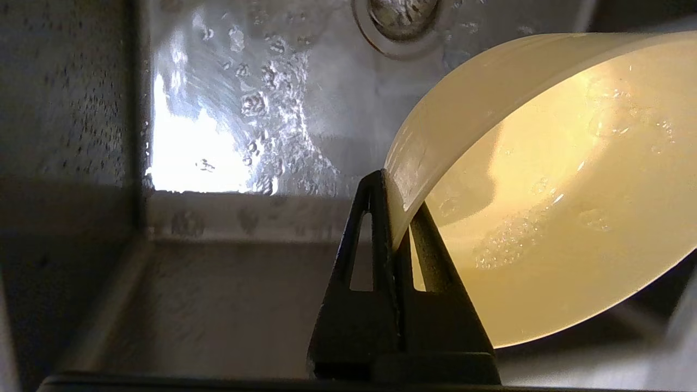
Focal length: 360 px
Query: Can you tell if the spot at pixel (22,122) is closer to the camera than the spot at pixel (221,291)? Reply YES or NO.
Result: YES
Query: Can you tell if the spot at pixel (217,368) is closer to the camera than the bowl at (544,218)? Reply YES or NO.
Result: NO
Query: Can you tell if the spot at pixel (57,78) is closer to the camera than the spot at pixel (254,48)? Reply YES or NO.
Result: YES
